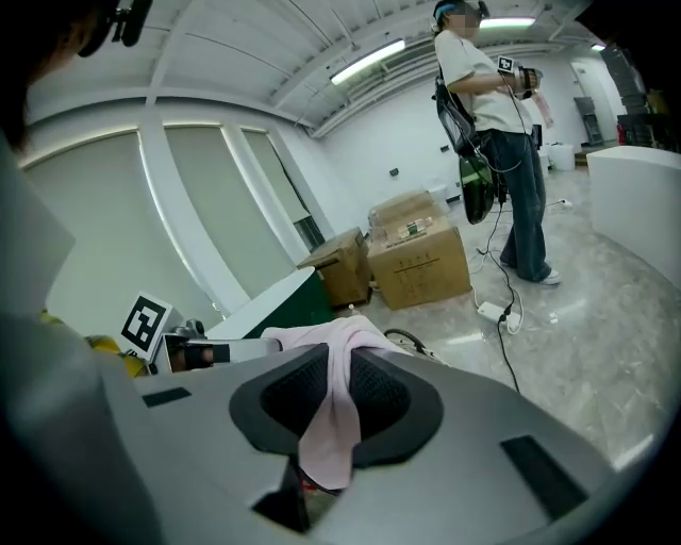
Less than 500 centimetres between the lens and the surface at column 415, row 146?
Yes.
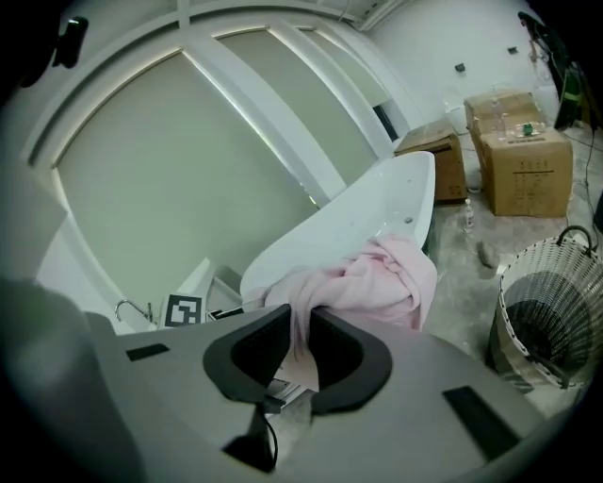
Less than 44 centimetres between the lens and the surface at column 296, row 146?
No.
